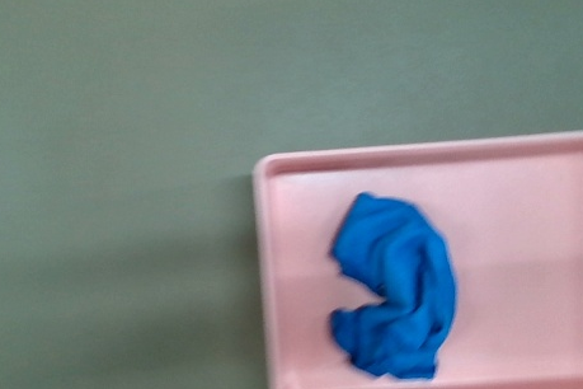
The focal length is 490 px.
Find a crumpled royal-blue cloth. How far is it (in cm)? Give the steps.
Position in the image: (396, 287)
Endpoints: (391, 375), (395, 198)
Span in the image = √((395 − 391)² + (375 − 198)²) = 177 px
Physical span ≈ 15.9 cm
Depth = focal length × physical span / span in the image = 490 × 15.9 / 177 = 44.0 cm
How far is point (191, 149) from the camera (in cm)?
45.3
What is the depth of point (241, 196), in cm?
45.7
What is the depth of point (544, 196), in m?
0.445
